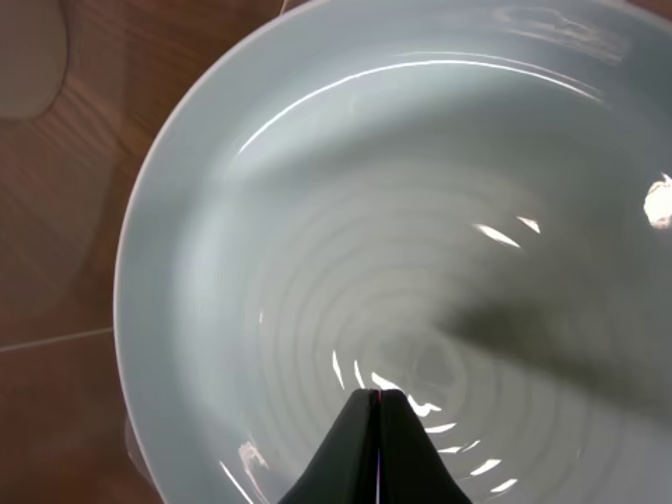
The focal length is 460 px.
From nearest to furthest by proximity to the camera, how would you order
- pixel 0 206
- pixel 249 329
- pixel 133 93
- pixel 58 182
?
pixel 249 329, pixel 133 93, pixel 58 182, pixel 0 206

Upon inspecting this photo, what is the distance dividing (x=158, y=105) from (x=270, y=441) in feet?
0.457

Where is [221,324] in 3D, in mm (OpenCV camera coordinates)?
(-39, 25, 160)

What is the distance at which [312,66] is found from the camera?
5.05 inches

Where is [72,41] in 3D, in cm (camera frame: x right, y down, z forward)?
(-11.9, -9.5, 21.3)

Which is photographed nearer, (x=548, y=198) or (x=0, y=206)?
(x=548, y=198)

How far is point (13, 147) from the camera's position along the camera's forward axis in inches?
9.55

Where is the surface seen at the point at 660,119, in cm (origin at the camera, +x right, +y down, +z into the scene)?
(7.6, -3.1, 10.0)

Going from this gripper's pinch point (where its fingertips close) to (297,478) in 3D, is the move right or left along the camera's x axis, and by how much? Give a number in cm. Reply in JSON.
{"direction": "left", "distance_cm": 2.0}

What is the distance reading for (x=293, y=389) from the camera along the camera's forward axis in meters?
0.156

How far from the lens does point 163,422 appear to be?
0.157m

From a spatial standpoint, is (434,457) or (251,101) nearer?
(434,457)

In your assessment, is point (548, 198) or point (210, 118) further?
point (210, 118)

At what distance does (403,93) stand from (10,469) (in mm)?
309

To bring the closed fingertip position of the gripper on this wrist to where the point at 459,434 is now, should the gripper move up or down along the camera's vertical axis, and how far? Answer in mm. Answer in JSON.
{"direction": "down", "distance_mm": 20}

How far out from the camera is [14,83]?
20.2 cm

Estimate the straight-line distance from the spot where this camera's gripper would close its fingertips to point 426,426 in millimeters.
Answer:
51

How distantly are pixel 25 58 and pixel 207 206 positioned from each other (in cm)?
12.0

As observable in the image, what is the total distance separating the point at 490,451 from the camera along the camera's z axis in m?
0.130

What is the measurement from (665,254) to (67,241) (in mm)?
245

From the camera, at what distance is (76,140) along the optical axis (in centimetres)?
21.9

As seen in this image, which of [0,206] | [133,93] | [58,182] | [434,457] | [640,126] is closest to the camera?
[434,457]

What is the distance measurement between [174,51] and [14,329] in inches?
7.11

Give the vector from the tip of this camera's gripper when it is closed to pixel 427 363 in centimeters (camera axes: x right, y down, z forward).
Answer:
(2.1, -0.1, 4.2)

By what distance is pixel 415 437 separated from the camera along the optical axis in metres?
0.070

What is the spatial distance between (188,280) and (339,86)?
0.269ft

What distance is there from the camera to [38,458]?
262 millimetres
